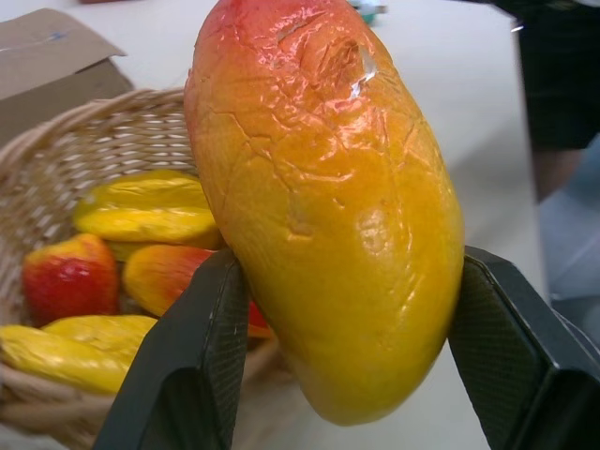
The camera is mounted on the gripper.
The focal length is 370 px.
How far off is the spot at (113, 359) from whoever took this picture? (Unit: cm) Leave out the unit. 16.0
How far off is the spot at (232, 74) from whoever took this picture? (Unit: cm) Leave out the unit. 7.7
How far off is the spot at (203, 82) from whoever took this picture? (Unit: cm) Leave out the unit. 8.2
